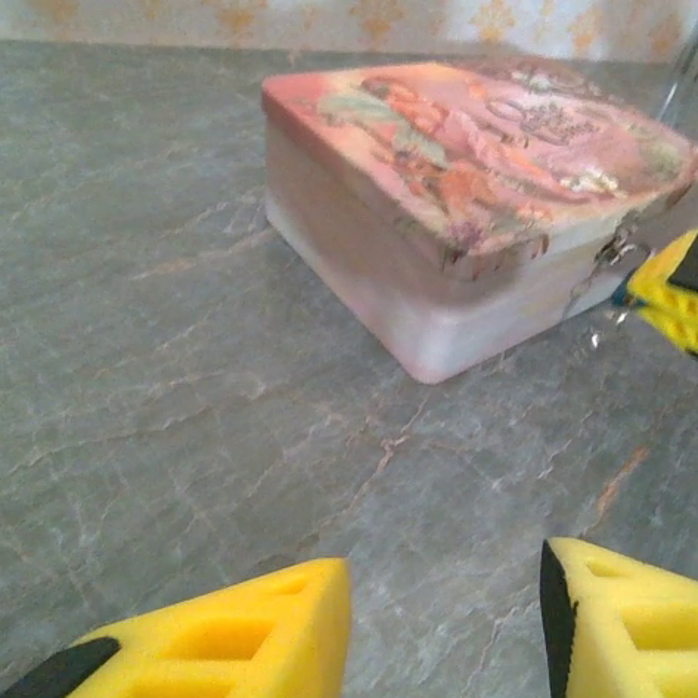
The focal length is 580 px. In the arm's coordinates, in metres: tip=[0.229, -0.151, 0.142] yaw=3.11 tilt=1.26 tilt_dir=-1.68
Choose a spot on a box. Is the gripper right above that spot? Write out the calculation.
Box: at (468, 202)
Spot straight below the gripper: below the picture
Error right in the picture: about 0.022 m
Error up in the picture: about 0.201 m
Picture right, in the arm's axes = (cos(yaw), sin(yaw)) = (cos(3.11), sin(3.11)) = (-1.000, 0.032)
Picture up, in the arm's axes = (-sin(yaw), cos(yaw)) = (-0.032, -1.000)
Move = error right * picture right + error up * picture up = 0.022 * (-1.000, 0.032) + 0.201 * (-0.032, -1.000) = (-0.028, -0.200) m
Target = tip + move = (0.229, -0.151) + (-0.028, -0.200) = (0.201, -0.351) m
Distance to move = sqrt((-0.028)^2 + (-0.200)^2) = 0.202 m
Lined up (within 0.02 m)? 0.202 >= 0.02, so no
